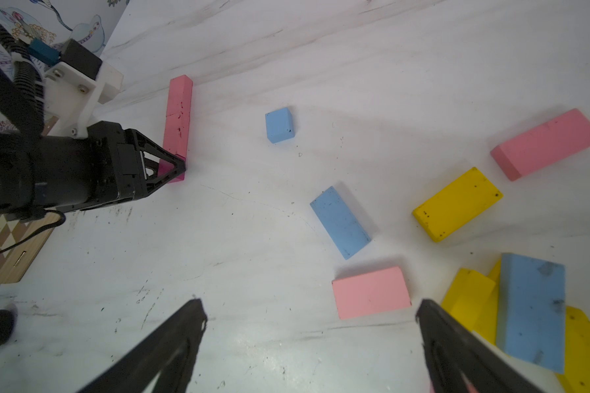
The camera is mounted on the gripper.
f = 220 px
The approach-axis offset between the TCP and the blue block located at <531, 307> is 34mm.
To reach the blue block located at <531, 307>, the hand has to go right.
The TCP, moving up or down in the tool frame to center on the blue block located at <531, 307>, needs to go 39mm down.
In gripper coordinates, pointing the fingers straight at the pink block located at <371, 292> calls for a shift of 52mm right and 67mm down.
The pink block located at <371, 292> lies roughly 109mm from the fingertips.
